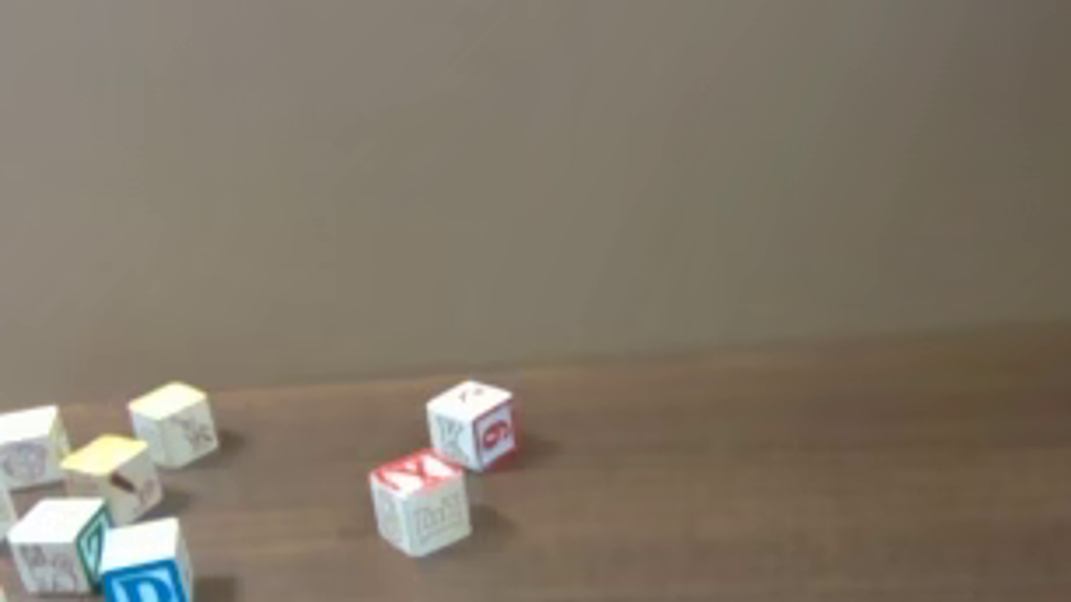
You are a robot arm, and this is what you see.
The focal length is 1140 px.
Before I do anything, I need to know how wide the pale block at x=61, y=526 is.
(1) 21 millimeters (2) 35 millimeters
2
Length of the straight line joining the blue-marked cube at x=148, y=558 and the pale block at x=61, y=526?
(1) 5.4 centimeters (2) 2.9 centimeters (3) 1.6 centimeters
1
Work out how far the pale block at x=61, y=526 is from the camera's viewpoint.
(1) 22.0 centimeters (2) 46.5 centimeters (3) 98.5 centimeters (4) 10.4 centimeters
2
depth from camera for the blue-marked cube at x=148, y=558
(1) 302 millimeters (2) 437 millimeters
2
